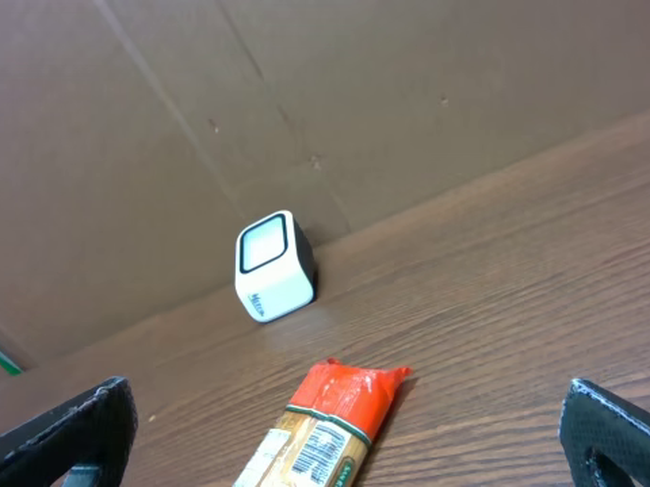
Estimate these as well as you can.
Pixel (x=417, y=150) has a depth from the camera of 0.598 metres.
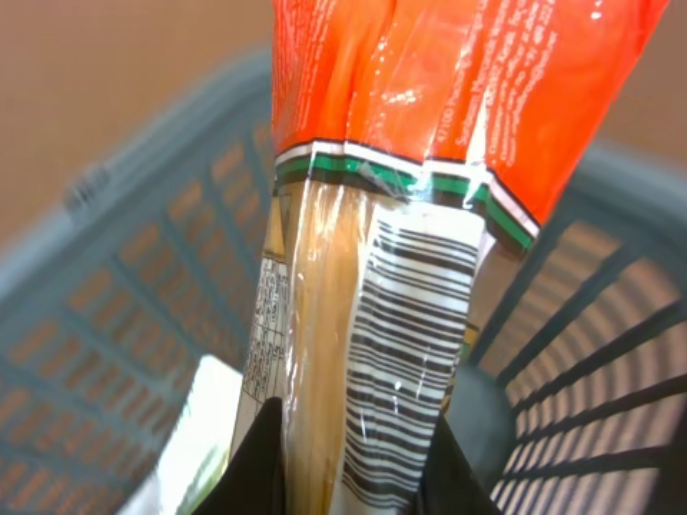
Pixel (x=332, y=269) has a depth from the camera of 0.067 metres.
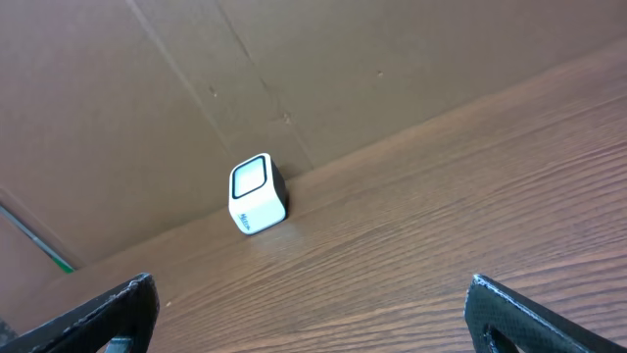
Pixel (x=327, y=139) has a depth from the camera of 0.643 metres.
